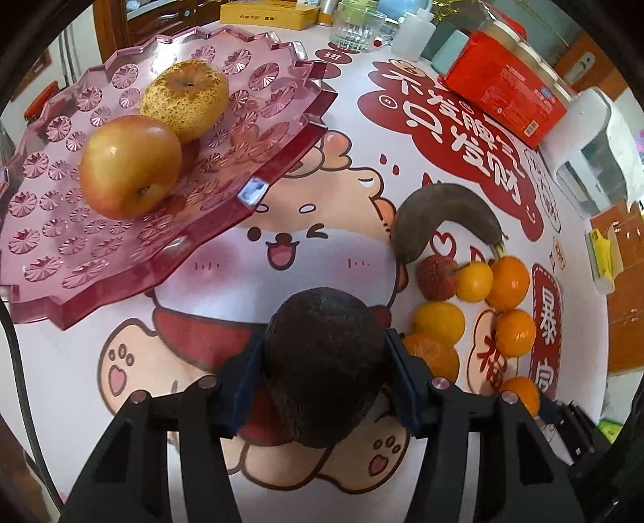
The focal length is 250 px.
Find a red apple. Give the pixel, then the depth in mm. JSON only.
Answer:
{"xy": [129, 165], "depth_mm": 86}

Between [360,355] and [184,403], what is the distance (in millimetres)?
66

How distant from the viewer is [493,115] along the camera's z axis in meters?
0.320

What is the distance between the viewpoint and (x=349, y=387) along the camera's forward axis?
0.089 m

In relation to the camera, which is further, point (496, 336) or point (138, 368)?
point (496, 336)

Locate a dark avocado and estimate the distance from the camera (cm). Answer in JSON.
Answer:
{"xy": [326, 362], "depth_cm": 8.6}

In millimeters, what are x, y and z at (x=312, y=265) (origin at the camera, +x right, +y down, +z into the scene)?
(-5, -5, 155)

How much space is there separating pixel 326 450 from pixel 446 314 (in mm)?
110

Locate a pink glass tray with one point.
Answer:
(52,250)

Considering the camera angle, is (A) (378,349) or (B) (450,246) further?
(B) (450,246)

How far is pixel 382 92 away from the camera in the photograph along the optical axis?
0.814ft

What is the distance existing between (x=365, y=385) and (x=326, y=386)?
1.7 centimetres

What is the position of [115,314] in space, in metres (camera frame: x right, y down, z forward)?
(-0.129, 0.026, 0.115)

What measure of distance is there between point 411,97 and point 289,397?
36.9cm

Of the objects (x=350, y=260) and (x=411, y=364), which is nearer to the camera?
(x=411, y=364)

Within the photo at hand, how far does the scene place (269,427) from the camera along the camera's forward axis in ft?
0.390

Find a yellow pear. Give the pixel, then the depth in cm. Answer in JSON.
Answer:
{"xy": [185, 98], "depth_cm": 11.1}

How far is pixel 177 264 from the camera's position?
0.070 m

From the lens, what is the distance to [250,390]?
8.3 cm

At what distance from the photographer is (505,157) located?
28.8 cm

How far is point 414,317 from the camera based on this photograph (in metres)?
0.150
